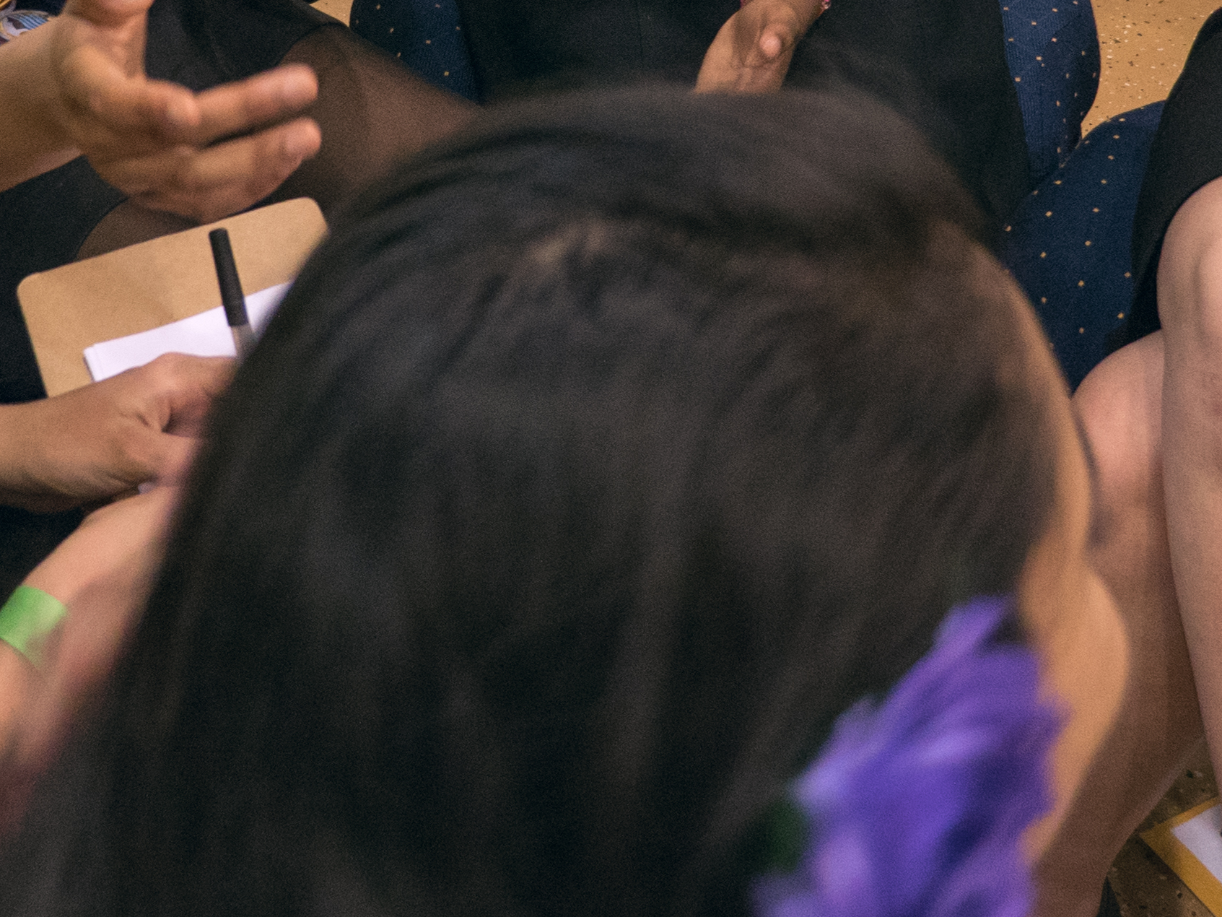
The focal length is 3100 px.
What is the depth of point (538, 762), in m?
0.69
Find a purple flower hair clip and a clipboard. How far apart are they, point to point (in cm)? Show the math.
Purple flower hair clip: at (908, 867), depth ≈ 69.0 cm
Clipboard: at (159, 287), depth ≈ 128.3 cm
Gap in the image plane ≈ 27.2 cm
Depth gap = 128.3 - 69.0 = 59.3 cm
Straight-line distance = √(gap in the image plane² + depth gap²) = √(27.2² + 59.3²) = 65.2 cm
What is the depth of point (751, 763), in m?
0.69
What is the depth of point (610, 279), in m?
0.71
